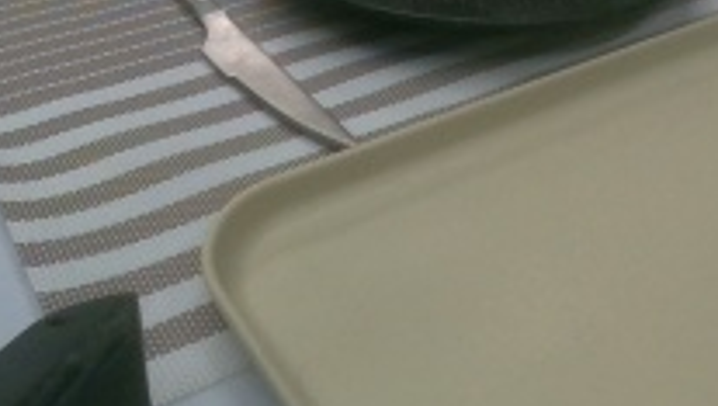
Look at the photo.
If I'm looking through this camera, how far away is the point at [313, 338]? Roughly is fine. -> I'd estimate 193 mm.
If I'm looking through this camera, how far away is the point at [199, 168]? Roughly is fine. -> I'd estimate 252 mm.
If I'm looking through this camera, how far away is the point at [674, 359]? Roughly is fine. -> I'd estimate 188 mm.
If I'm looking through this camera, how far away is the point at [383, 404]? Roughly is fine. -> I'd estimate 178 mm.
